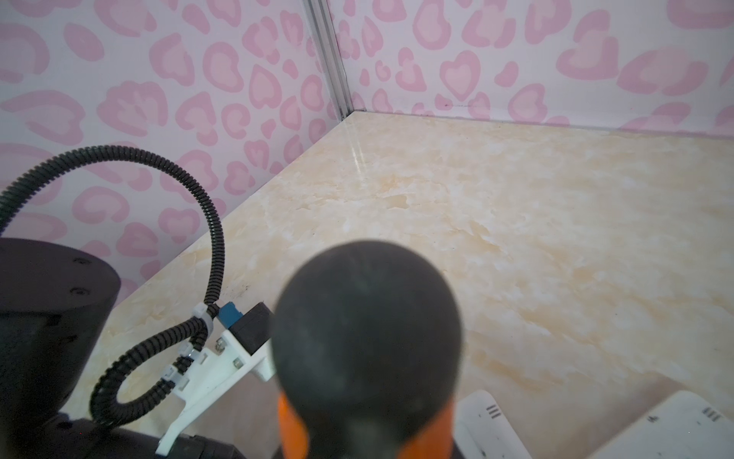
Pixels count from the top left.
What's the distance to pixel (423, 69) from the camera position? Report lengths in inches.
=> 19.2 in
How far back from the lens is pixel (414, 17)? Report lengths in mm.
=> 443 mm
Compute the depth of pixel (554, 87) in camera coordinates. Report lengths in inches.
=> 15.2 in
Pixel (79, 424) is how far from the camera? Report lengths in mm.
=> 131 mm
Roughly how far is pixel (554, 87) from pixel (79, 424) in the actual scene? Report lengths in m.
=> 0.580 m
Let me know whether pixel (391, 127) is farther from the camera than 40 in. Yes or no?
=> no
